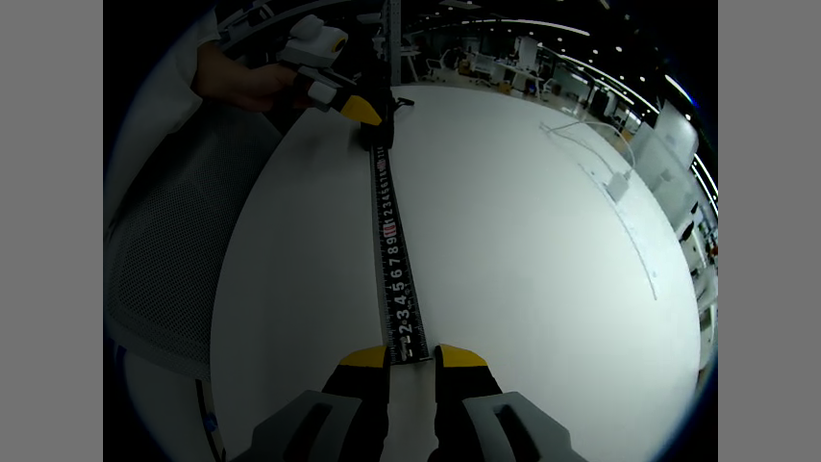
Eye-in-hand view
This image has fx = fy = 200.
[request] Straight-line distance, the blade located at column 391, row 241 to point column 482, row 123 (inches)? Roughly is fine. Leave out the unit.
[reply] 11
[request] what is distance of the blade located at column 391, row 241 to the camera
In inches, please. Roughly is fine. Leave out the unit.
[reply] 6
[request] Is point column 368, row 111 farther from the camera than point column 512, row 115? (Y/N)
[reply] N
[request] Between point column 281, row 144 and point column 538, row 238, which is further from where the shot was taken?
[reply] point column 281, row 144
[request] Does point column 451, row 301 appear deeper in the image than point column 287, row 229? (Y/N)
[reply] N
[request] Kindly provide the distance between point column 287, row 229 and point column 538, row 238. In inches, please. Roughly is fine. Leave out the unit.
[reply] 10
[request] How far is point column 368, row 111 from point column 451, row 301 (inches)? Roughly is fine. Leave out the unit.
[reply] 8
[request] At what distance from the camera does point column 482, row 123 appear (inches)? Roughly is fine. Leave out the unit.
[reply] 11
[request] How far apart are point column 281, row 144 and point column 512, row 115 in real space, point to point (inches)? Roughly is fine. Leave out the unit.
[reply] 18
